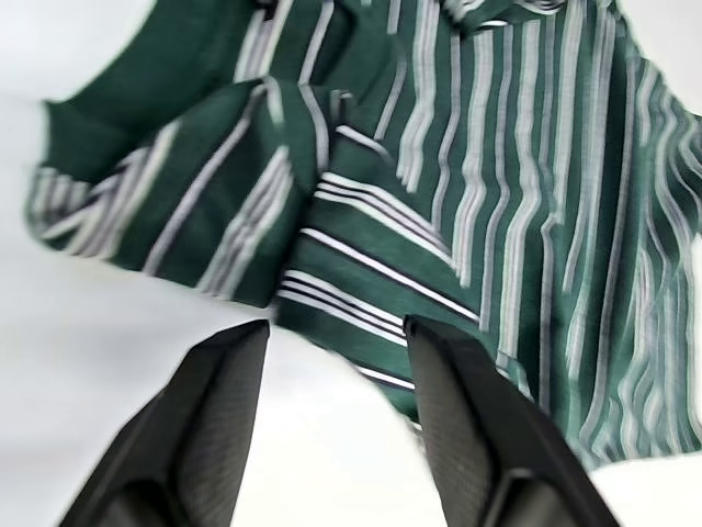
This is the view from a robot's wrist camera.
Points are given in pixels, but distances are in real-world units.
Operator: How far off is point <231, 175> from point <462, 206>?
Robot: around 4.8 in
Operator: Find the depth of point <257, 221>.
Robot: around 4.7 in
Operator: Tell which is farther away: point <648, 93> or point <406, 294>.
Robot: point <648, 93>
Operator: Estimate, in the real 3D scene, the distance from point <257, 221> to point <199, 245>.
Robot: around 0.8 in
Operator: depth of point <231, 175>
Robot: around 4.6 in
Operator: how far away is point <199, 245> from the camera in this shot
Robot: around 4.5 in
